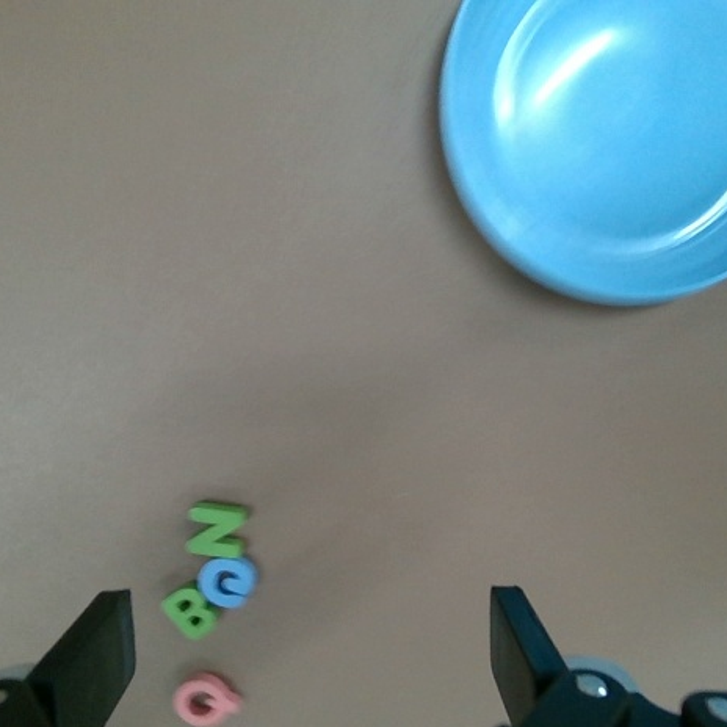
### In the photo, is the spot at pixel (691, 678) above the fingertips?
No.

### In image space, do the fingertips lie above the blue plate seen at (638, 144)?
No.

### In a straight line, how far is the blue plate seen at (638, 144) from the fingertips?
28.0 centimeters.

